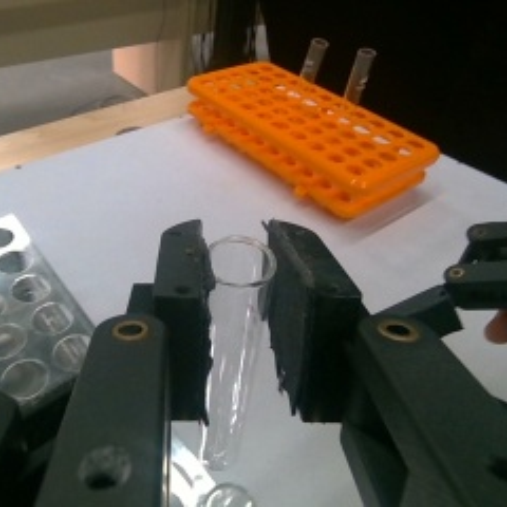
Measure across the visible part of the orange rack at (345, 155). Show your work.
Physical size ~ 24.6 cm
Edge pixels: (188, 81), (404, 189)
Size in pixels = sqrt((404 - 188)**2 + (189 - 81)**2) = 241 px
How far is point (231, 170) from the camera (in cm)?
46.1
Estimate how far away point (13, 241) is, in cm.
25.5
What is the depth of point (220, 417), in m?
0.120
